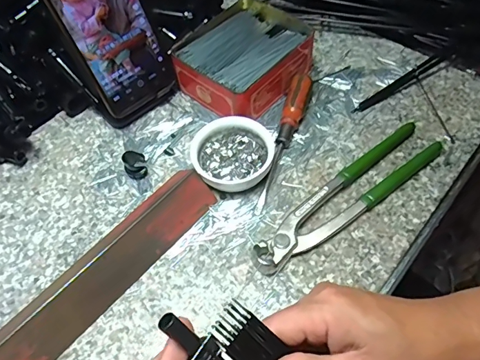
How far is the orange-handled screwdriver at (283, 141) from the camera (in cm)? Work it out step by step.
Edges: (306, 74), (259, 214)
Physical span parallel to the image plane ≈ 13.7 cm
Span in the image = √((306 − 259)² + (214 − 74)²) = 148 px
Focal length ≈ 420 px
Depth = focal length × physical span ÷ span in the image = 420 × 13.7 ÷ 148 = 38.9 cm
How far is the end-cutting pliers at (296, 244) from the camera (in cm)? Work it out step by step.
Edges: (261, 273), (437, 142)
Physical span parallel to the image plane ≈ 18.8 cm
Span in the image = √((437 − 261)² + (273 − 142)²) = 219 px
Depth = focal length × physical span ÷ span in the image = 420 × 18.8 ÷ 219 = 36.1 cm
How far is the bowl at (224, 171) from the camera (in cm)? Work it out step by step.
Edges: (189, 153), (274, 153)
Physical span parallel to the image plane ≈ 7.7 cm
Span in the image = 274 − 189 = 85 px
Depth = focal length × physical span ÷ span in the image = 420 × 7.7 ÷ 85 = 38.0 cm
